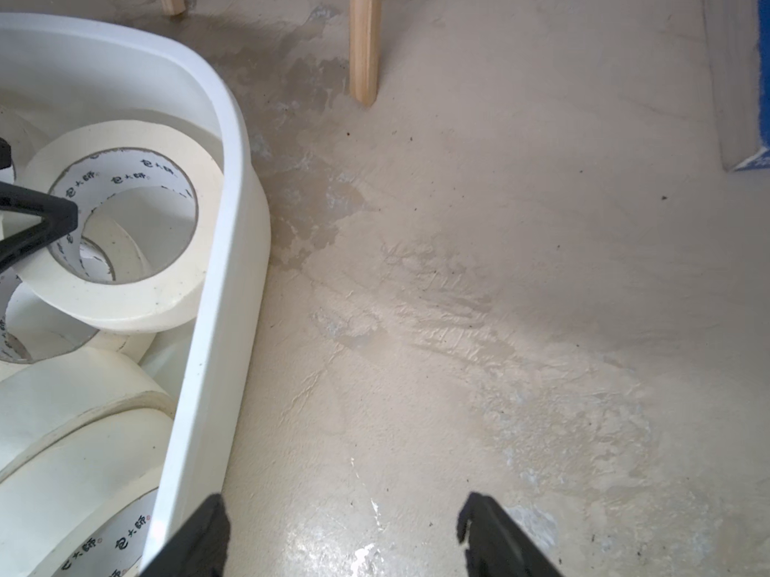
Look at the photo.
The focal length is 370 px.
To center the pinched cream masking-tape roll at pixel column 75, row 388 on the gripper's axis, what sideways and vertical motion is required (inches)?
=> Left 5.2 in, down 0.9 in
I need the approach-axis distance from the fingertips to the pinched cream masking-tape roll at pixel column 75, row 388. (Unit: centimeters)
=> ~8.0 cm
